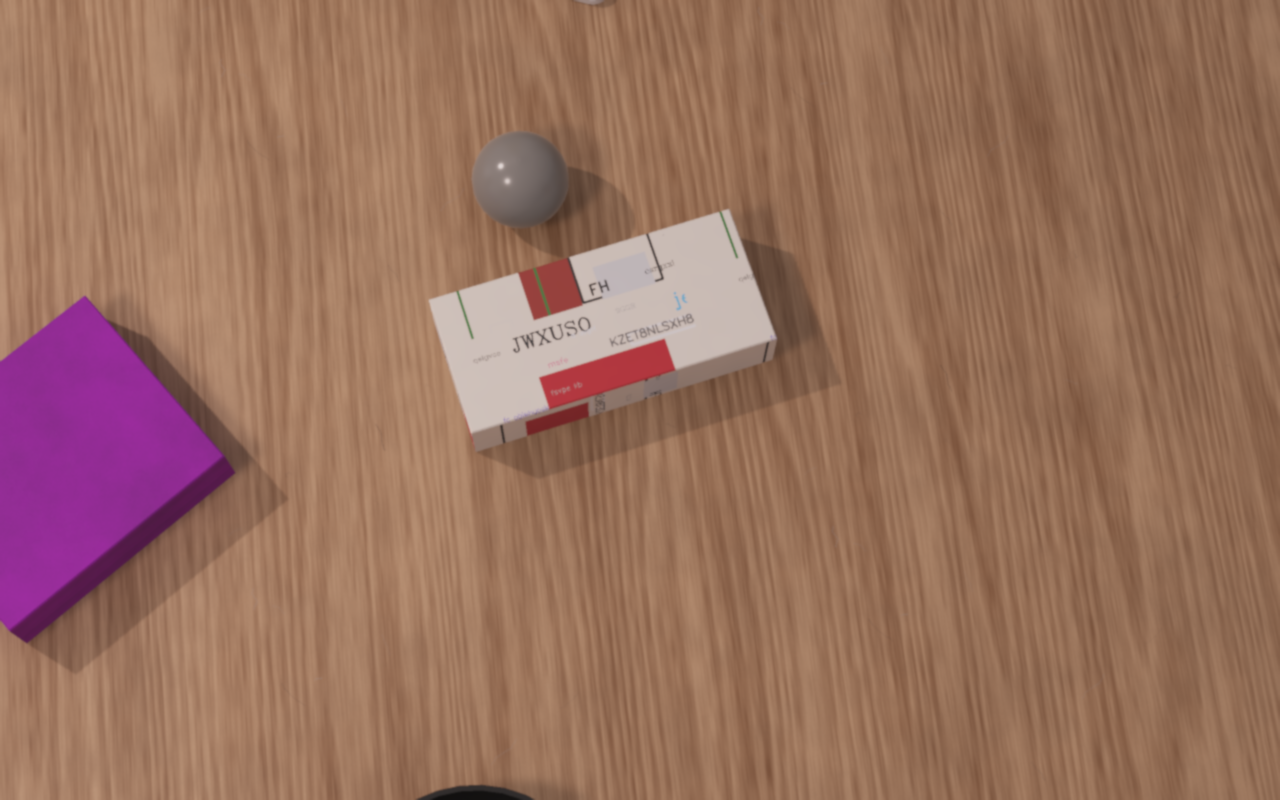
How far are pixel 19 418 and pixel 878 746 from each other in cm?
51.2

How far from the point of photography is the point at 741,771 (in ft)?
3.842

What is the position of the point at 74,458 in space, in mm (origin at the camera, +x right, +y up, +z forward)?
(-314, -32, 1180)

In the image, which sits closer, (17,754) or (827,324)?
(17,754)

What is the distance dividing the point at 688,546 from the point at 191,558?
0.281 meters

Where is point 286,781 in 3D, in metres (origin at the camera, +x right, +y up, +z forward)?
(-0.194, -0.209, 1.166)

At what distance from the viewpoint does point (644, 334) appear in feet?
3.949

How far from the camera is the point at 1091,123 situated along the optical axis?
4.227 ft

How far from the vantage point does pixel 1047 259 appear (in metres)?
1.262

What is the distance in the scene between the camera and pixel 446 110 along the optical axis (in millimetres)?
1286

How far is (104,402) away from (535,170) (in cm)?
27.6

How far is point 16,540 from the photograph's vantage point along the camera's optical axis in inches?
45.92

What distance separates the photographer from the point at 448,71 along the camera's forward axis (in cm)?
129.3

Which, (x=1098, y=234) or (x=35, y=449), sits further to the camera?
(x=1098, y=234)

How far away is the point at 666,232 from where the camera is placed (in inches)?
48.11

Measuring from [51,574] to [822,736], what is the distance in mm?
433

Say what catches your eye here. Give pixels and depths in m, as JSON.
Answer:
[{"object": "box", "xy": [87, 465], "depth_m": 1.179}]
